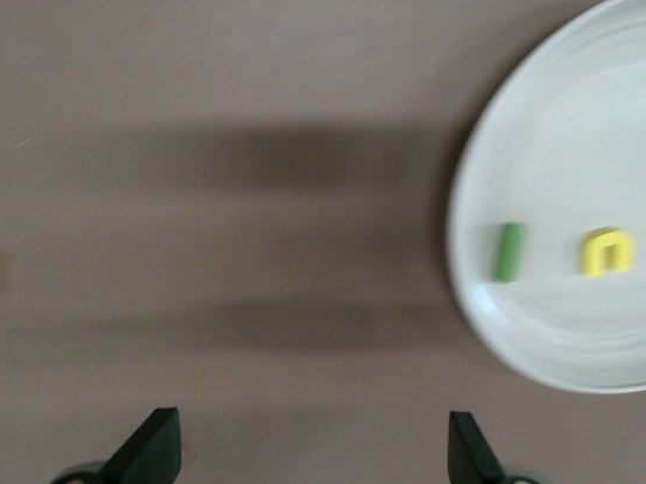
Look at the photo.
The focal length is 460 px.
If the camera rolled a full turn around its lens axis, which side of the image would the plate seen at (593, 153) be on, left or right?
Right
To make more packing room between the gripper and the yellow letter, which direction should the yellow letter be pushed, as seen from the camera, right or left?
Right
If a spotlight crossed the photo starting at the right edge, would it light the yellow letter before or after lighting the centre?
Before
